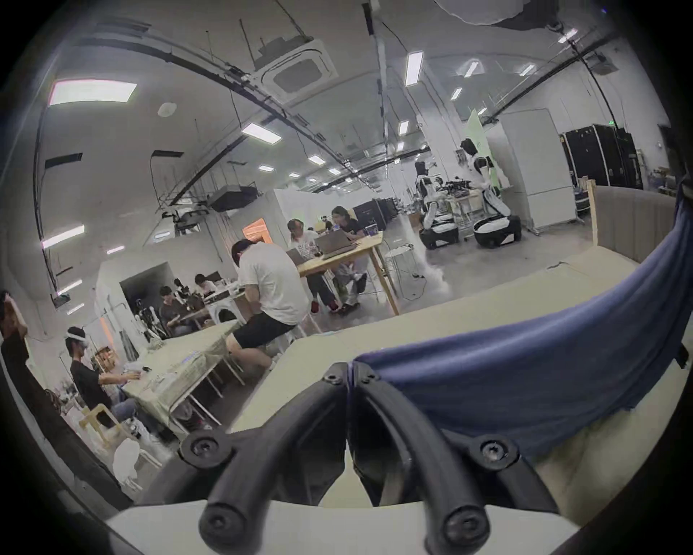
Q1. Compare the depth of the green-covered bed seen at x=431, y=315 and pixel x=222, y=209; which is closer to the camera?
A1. The green-covered bed seen at x=431, y=315.

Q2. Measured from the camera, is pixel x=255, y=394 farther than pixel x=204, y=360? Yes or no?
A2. No.

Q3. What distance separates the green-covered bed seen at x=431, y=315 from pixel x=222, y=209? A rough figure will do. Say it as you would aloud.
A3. Seven hundred seventeen centimetres.

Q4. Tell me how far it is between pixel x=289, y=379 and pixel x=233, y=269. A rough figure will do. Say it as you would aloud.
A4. Seven hundred sixteen centimetres.

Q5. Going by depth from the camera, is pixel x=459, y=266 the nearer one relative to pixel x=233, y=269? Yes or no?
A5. Yes.

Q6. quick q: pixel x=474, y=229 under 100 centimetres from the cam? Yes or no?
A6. No.

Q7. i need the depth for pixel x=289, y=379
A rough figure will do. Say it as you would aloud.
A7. Eighty-three centimetres.

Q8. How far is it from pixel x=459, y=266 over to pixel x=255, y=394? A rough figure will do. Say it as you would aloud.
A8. Two hundred fifty-four centimetres.

